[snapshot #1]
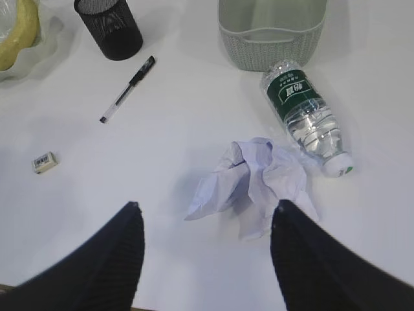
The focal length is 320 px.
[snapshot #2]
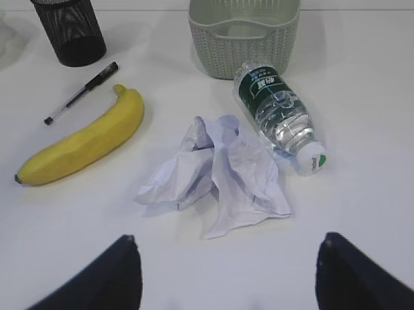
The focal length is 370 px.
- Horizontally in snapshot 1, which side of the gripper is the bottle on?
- Right
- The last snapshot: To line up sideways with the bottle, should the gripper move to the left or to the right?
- Right
